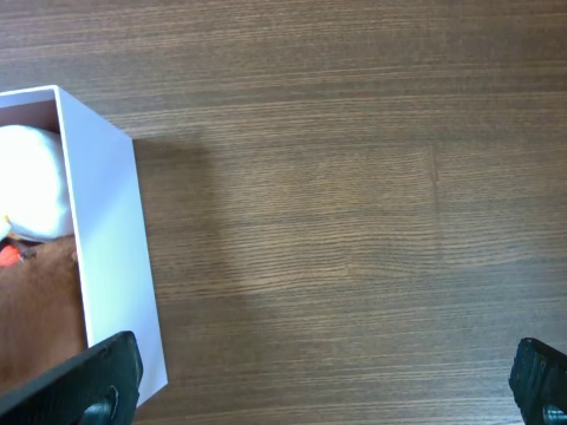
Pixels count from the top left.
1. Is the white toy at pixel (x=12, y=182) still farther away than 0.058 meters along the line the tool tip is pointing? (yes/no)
yes
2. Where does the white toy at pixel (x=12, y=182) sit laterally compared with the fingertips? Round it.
0.19 meters to the left
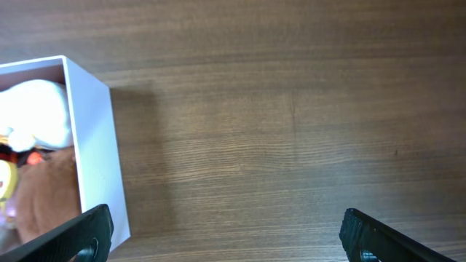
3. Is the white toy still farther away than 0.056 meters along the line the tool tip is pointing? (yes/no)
yes
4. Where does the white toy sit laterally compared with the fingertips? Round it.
0.19 meters to the left
